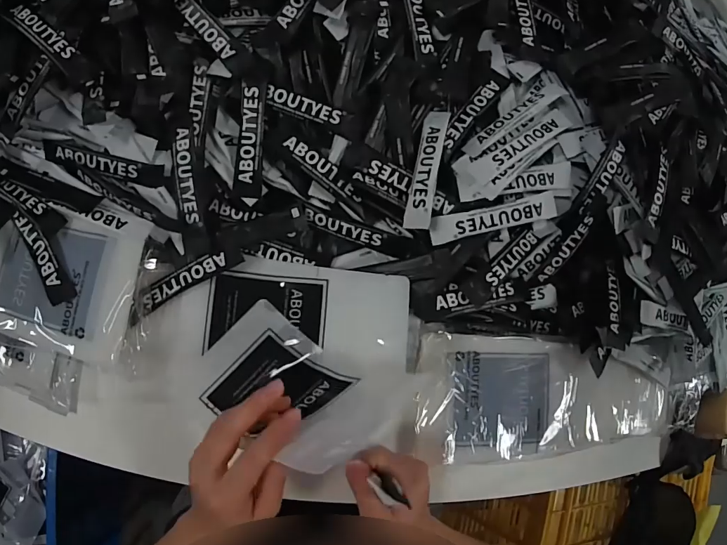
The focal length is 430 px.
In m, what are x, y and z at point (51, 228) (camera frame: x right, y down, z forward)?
(-0.255, -0.030, 0.285)

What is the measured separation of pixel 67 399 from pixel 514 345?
0.415m

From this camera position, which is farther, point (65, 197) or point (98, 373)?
point (98, 373)

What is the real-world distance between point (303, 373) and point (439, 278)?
0.142 m

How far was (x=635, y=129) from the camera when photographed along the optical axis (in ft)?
1.132

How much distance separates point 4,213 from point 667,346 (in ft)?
2.171

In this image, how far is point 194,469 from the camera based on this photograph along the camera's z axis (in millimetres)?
248

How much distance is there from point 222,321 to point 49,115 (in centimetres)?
24.7

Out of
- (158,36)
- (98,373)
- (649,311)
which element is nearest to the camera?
(158,36)

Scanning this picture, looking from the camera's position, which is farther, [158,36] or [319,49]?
[319,49]

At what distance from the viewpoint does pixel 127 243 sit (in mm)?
311

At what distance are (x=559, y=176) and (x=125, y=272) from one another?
1.298ft

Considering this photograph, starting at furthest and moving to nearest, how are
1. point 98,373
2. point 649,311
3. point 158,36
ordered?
point 649,311 → point 98,373 → point 158,36

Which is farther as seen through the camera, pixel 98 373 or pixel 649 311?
pixel 649 311

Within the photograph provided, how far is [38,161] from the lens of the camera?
289 mm

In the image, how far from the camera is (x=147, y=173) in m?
0.322

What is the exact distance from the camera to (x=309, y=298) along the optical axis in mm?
375

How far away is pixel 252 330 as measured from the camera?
36.0 cm

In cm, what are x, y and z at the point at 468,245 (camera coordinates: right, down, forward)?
(9.6, -2.4, 38.6)

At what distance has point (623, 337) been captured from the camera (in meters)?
0.363

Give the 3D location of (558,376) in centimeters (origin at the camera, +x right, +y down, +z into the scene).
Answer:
(18.9, 10.3, 37.9)

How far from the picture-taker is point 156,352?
13.27 inches

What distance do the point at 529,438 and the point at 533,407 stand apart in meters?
0.030
